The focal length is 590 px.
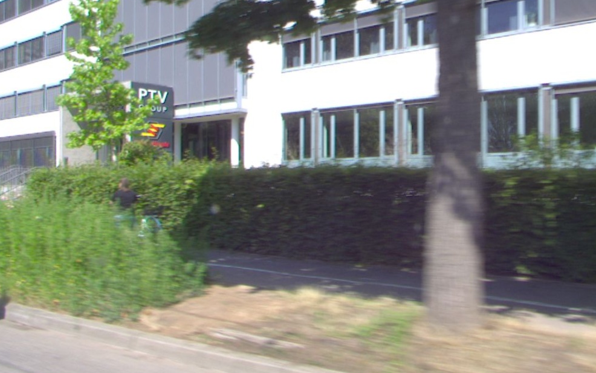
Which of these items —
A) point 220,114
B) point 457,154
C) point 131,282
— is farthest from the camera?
point 220,114

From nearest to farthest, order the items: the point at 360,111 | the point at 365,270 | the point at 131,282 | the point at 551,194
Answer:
1. the point at 131,282
2. the point at 551,194
3. the point at 365,270
4. the point at 360,111

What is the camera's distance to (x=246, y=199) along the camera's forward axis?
12483mm

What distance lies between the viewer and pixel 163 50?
1124 inches

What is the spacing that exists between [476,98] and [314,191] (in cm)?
631

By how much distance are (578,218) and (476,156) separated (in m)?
3.48

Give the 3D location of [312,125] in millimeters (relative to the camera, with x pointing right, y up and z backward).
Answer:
(591, 2183, -22278)

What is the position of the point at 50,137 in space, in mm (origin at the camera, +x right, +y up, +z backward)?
(-14277, 2815, -37866)

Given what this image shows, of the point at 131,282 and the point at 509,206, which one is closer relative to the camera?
the point at 131,282

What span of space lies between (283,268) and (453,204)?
5.62 meters

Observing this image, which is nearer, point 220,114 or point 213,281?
point 213,281

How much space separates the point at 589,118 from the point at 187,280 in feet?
56.2

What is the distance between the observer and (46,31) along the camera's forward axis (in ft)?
127

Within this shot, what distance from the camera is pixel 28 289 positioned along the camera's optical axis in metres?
8.38

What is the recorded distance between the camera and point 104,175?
54.4 ft

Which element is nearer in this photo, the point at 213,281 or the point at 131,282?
the point at 131,282

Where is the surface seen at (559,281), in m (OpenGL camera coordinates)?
(3.64, -1.29, -7.85)

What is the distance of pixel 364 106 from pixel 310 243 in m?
10.3

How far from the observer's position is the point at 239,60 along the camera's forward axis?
28.1ft

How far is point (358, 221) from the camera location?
10410 millimetres

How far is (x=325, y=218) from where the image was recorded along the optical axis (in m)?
10.8

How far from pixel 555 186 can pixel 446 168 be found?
11.8 ft

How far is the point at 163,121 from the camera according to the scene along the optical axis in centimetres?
2730
